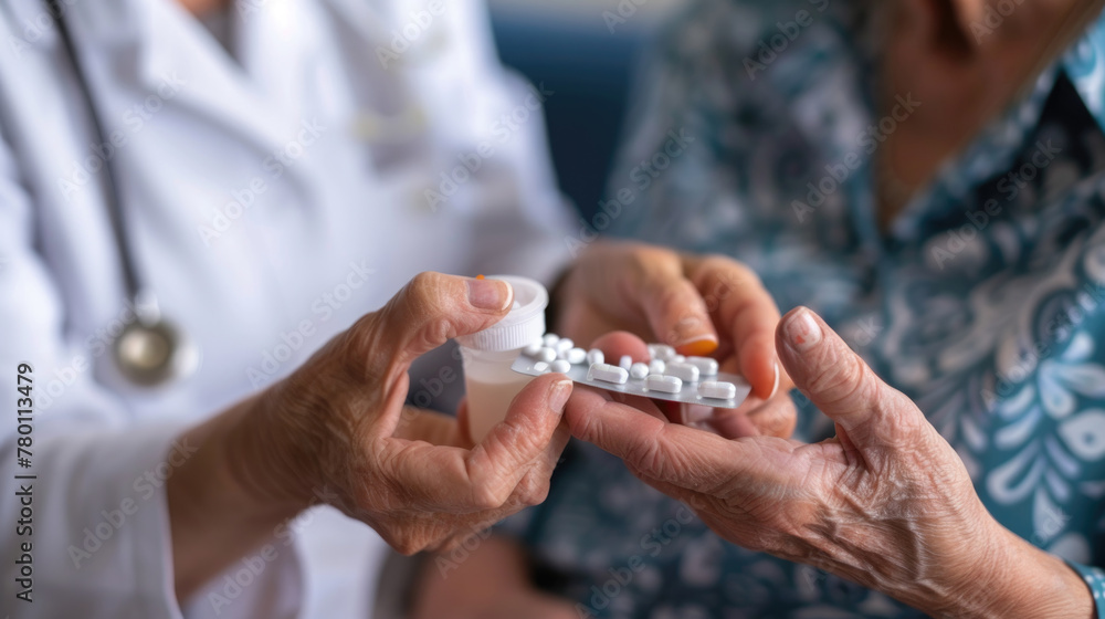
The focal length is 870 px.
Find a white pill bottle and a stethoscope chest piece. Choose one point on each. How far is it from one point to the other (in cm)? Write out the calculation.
White pill bottle: at (501, 355), depth ≈ 34.2 cm
Stethoscope chest piece: at (153, 348), depth ≈ 45.3 cm
Offset in the image plane ≈ 18.7 cm
Depth offset = 45.3 − 34.2 = 11.1 cm
Total distance = √(offset in the image plane² + depth offset²) = √(18.7² + 11.1²) = 21.7 cm
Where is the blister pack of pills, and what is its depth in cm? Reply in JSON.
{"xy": [637, 376], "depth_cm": 33.4}
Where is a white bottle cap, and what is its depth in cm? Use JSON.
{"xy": [514, 321], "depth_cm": 32.8}
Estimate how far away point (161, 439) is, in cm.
39.9
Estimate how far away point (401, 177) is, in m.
0.591
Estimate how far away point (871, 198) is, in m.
0.522
